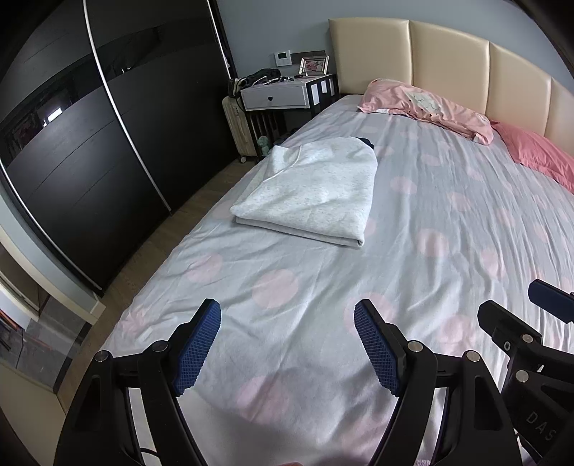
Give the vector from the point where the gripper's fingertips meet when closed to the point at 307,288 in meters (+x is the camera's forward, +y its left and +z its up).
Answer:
(0.190, -0.031, -0.036)

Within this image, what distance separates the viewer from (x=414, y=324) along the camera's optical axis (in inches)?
9.72

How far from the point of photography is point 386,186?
45.0 centimetres

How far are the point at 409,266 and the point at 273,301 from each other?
0.724 ft

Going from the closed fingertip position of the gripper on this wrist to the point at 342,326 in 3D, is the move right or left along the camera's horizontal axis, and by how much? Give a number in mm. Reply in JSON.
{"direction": "right", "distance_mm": 75}

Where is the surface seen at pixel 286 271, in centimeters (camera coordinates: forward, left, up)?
(34.8, 0.0, -4.9)

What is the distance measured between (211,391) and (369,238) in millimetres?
346

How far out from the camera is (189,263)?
1.299ft

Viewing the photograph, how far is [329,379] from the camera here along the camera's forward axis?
0.228 meters

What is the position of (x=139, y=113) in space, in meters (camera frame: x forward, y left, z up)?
(0.869, 0.830, 0.717)

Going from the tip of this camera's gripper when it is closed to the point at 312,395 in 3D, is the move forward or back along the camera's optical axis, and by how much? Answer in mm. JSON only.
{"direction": "forward", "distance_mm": 87}

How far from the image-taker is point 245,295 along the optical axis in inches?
12.97

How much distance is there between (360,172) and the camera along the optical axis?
1.379 ft

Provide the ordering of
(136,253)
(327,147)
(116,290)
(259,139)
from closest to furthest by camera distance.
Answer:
1. (327,147)
2. (116,290)
3. (136,253)
4. (259,139)

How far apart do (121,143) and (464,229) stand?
1.445 metres

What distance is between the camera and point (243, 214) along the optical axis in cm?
40.1

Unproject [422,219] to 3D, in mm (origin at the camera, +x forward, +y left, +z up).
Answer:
(368, -263, 41)

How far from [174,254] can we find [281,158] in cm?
31.9

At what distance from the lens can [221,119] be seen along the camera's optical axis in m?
1.387

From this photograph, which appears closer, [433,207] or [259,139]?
[433,207]

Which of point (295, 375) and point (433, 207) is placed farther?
point (433, 207)

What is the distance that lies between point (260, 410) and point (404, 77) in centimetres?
141.8

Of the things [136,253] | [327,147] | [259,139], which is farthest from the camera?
[259,139]

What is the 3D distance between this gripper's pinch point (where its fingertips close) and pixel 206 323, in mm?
54

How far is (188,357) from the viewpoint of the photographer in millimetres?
69

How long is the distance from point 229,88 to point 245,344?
57.44 inches
